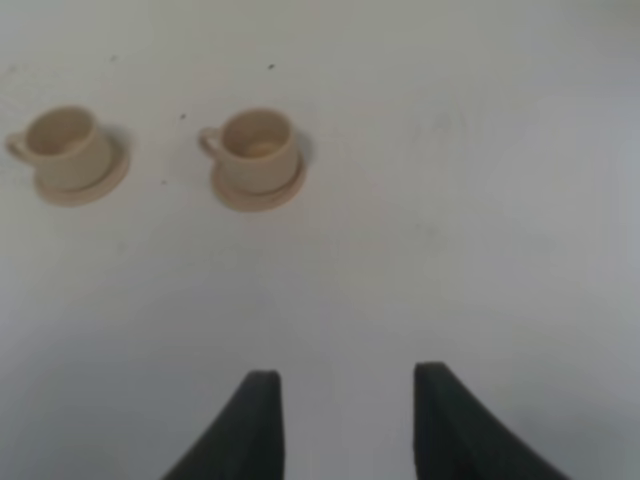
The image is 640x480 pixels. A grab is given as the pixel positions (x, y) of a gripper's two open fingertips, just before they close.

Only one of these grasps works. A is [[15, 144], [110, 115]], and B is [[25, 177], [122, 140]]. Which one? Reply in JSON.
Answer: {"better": "B", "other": "slips"}

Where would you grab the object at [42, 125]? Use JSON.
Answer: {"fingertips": [[24, 181], [121, 137]]}

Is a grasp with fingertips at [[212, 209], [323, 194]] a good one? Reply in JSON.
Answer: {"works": false, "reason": "slips"}

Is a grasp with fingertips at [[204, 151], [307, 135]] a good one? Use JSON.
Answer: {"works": false, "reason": "blocked"}

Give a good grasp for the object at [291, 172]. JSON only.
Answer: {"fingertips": [[206, 172], [311, 151]]}

